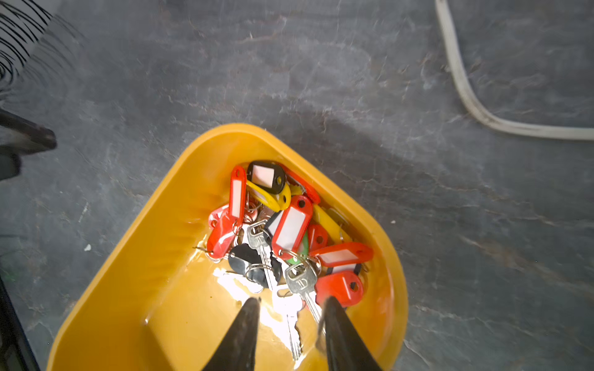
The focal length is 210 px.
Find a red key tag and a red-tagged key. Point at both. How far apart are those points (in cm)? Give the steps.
Red key tag: pixel (295, 218), depth ~ 15.1 cm
Red-tagged key: pixel (341, 285), depth ~ 13.5 cm
Gap in the image plane ~ 4.8 cm
Depth gap = 15.1 - 13.5 = 1.6 cm
Straight-line distance = sqrt(gap in the image plane**2 + depth gap**2) = sqrt(4.8**2 + 1.6**2) = 5.1 cm
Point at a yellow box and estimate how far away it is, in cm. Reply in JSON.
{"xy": [151, 317], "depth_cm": 20.4}
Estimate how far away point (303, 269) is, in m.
0.15
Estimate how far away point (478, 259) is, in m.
0.14
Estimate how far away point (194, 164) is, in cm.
14.5
